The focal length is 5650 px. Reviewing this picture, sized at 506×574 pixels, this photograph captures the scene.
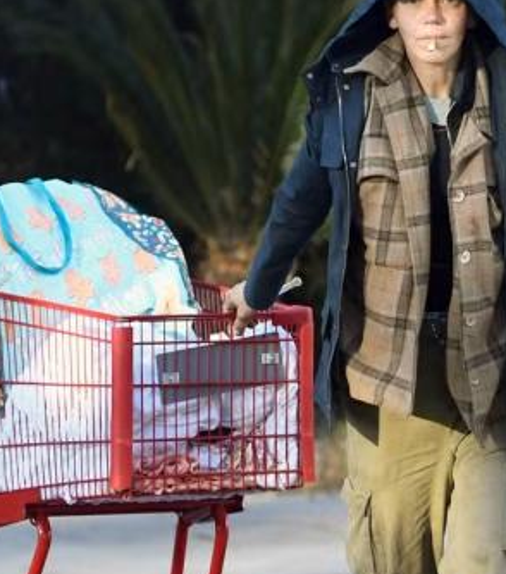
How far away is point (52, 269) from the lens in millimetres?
14163

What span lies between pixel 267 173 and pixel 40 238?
20705 millimetres

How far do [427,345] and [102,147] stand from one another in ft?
85.1

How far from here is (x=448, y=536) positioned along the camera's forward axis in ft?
42.4

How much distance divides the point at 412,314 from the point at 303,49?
74.4 feet

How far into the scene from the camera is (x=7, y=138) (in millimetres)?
38185

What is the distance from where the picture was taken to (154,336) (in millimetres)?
13643

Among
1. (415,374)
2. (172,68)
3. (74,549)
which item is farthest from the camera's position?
(172,68)

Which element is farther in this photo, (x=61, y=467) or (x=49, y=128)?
(x=49, y=128)

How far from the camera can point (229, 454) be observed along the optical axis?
13.7 metres

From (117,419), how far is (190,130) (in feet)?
72.1

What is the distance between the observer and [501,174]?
1267 centimetres

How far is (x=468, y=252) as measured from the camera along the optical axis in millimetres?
12551

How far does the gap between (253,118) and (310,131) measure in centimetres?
2222

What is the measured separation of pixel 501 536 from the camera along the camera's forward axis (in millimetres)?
12827

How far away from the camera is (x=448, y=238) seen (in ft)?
42.1

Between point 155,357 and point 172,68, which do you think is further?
point 172,68

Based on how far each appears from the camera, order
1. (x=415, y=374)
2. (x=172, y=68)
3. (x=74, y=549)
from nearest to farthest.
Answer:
1. (x=415, y=374)
2. (x=74, y=549)
3. (x=172, y=68)

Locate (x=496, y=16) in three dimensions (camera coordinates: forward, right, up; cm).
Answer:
(1263, 54, 60)

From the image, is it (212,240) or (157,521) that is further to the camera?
(212,240)

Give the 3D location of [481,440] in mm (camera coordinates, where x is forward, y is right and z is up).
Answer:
(12852, 519, -349)

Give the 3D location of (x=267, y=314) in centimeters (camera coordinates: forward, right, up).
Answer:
(1366, 4, -7)

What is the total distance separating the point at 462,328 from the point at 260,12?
22893 mm
